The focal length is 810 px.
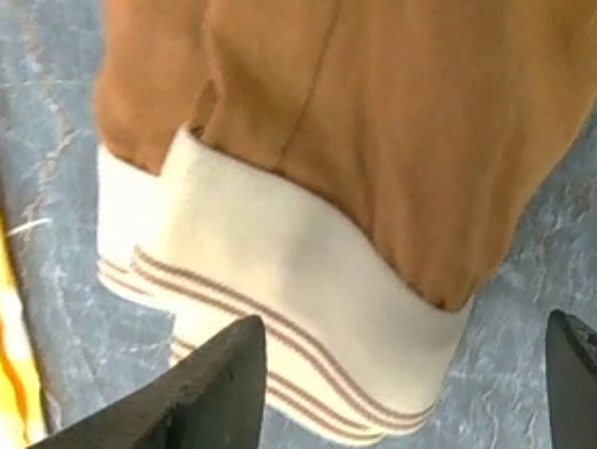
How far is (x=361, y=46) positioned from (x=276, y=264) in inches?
1.79

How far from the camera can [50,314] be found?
0.248 meters

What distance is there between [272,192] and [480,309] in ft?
0.172

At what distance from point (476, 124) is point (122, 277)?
100mm

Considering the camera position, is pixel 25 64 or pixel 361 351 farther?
pixel 25 64

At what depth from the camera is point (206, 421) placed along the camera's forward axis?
10.8 cm

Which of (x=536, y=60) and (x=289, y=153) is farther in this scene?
(x=289, y=153)

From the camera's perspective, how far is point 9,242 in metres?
0.243

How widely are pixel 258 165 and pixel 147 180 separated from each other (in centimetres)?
3.4

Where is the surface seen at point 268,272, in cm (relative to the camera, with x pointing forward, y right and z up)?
(15.8, -0.5, -0.9)

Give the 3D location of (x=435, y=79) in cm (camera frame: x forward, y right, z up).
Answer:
(12.9, 2.2, 2.3)

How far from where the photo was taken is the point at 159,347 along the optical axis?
229 mm

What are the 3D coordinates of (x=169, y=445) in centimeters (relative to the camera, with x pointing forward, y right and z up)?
(9.4, -1.4, -2.5)

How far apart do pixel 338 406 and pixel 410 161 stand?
2.16 inches

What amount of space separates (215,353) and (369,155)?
44mm

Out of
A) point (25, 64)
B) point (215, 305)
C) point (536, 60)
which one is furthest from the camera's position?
point (25, 64)

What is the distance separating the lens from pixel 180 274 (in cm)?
16.3

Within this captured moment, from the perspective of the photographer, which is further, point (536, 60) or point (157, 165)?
point (157, 165)

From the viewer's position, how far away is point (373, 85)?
136mm

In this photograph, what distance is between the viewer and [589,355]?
113 millimetres

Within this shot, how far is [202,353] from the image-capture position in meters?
0.124

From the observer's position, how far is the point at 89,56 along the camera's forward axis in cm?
19.7

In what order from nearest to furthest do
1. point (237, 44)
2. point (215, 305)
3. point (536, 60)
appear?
point (536, 60)
point (237, 44)
point (215, 305)
